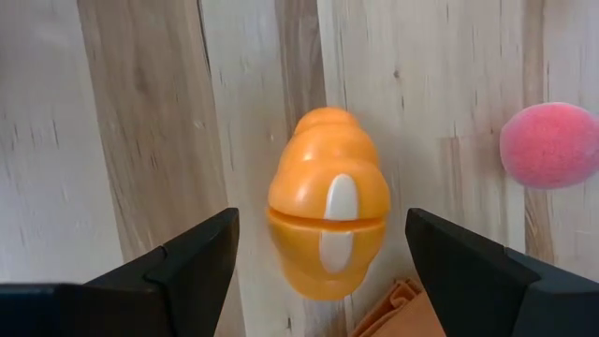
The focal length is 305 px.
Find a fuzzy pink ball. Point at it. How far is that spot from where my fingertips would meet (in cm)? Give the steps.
Where the fingertips would meet: at (329, 224), depth: about 11.0 cm
Fuzzy pink ball: at (549, 145), depth: about 11.1 cm
Ahead = object depth - fingertip depth = 11.1 - 11.0 = 0.1 cm
Right of the fingertips: about 8.2 cm
Down from the fingertips: about -2.9 cm
Distance = sqrt(ahead^2 + right^2 + down^2) = sqrt(0.1^2 + 8.2^2 + (-2.9)^2) = 8.7 cm
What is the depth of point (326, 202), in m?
0.089
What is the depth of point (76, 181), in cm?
11.6
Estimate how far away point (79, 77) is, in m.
0.112
